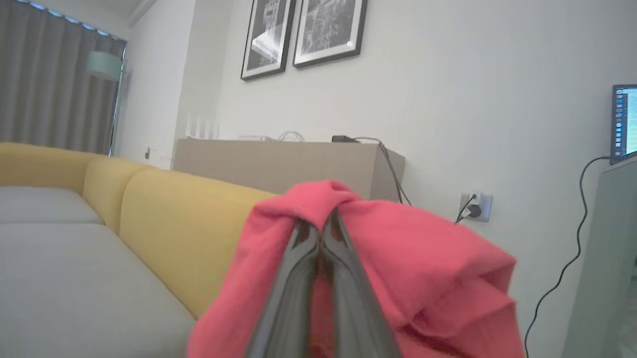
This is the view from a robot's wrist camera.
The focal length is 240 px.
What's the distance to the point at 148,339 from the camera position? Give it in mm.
About 509mm from the camera.
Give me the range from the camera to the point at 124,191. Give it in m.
Around 1.289m.
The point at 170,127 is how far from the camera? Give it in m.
The point at 170,127 sits about 1.748m away.
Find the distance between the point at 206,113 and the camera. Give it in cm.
About 184.3cm.
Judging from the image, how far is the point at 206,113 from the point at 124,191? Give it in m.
Best guess: 0.809m.
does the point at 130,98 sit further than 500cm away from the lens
No
